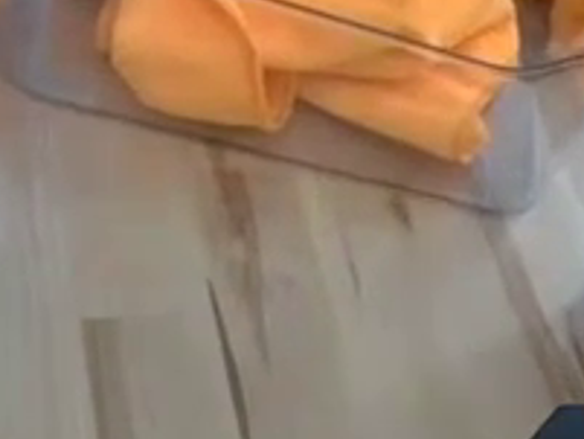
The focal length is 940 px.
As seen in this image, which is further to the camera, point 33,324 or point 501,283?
point 501,283

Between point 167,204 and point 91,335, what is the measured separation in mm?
64

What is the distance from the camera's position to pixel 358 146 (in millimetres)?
418

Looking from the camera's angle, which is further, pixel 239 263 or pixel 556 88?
pixel 556 88

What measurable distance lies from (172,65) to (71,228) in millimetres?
71

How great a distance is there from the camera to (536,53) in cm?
49.2

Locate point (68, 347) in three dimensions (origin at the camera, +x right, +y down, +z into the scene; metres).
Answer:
(-0.070, 0.043, 0.336)

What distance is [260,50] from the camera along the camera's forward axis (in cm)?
38.3

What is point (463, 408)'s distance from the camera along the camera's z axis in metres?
0.349

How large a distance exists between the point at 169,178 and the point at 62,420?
108 millimetres

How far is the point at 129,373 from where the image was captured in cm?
33.4

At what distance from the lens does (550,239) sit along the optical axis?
41.3cm

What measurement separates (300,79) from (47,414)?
0.165 metres

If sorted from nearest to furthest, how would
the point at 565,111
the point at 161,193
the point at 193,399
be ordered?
the point at 193,399 < the point at 161,193 < the point at 565,111

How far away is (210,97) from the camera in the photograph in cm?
39.0

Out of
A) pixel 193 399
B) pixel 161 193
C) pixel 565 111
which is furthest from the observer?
pixel 565 111

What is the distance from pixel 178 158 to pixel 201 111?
0.020 meters

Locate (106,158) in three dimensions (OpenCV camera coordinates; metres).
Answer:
(-0.066, -0.022, 0.389)

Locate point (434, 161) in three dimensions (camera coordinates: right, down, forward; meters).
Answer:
(0.063, -0.026, 0.424)

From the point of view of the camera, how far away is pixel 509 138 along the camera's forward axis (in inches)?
17.64

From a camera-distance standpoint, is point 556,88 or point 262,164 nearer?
point 262,164

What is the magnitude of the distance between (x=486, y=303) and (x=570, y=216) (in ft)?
0.242

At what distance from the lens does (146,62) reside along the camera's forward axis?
383mm
